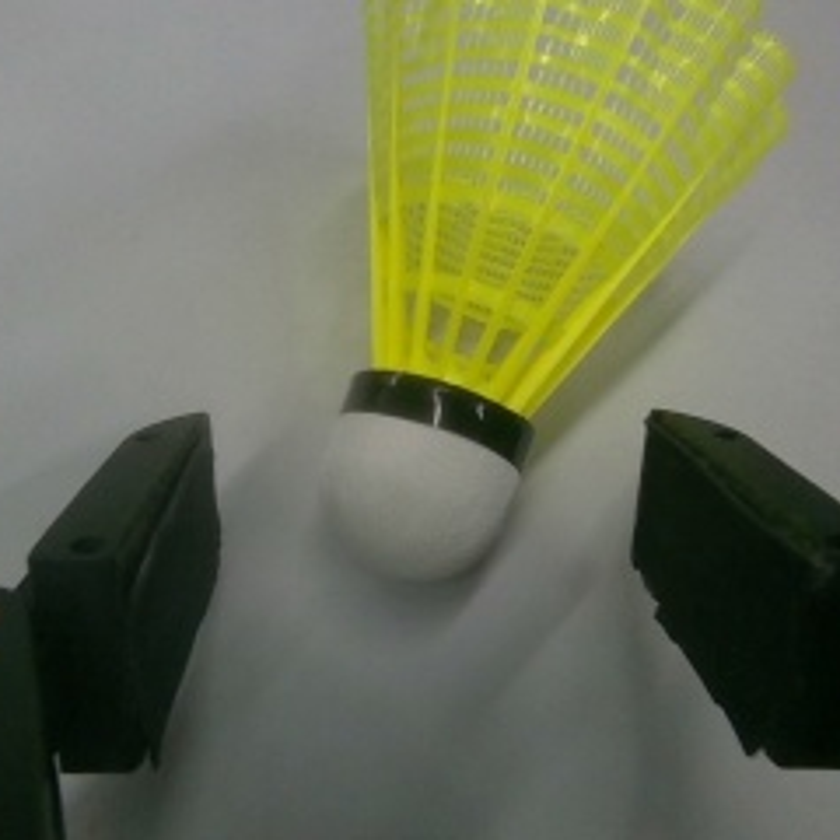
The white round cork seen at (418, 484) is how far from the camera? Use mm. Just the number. 85
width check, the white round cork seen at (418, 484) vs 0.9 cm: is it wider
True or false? true
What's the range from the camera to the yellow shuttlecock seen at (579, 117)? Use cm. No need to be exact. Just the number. 8
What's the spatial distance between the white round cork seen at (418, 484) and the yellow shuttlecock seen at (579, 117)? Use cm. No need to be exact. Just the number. 4
